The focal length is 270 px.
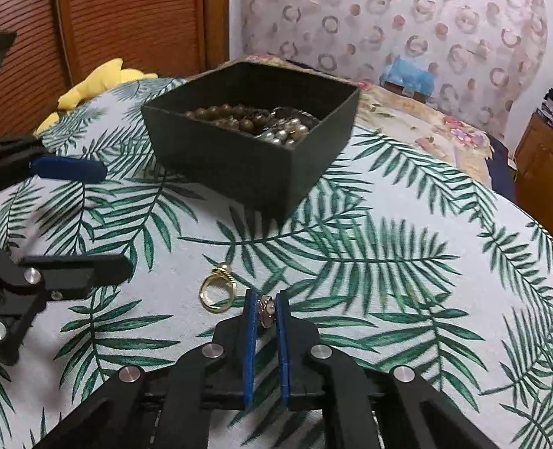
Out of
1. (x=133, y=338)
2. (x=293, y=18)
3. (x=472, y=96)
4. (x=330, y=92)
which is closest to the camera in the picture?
(x=133, y=338)

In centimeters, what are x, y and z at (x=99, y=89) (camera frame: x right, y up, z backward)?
(-45.8, 36.0, -52.2)

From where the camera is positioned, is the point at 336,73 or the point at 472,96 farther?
the point at 336,73

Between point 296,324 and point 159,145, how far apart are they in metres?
0.168

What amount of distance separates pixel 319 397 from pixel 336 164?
186mm

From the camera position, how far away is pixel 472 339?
0.119m

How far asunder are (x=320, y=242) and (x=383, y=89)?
1.309 meters

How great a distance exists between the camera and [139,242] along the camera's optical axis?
15.8 centimetres

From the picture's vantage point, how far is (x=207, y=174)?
17.9 cm

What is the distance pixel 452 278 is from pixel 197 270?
16.3cm

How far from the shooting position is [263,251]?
0.517 feet

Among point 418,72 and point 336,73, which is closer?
point 418,72

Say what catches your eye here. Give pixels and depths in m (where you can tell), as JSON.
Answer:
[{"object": "black open box", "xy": [250, 157], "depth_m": 0.145}, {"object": "gold ring", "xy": [217, 294]}, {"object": "yellow plush toy", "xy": [94, 84], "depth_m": 0.512}]

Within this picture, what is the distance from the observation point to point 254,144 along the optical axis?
0.136m

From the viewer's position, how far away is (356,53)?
1.621 m

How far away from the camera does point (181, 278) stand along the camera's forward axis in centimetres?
14.3

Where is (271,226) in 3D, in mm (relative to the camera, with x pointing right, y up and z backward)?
(-3, -2, -170)

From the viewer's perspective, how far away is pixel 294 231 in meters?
0.168
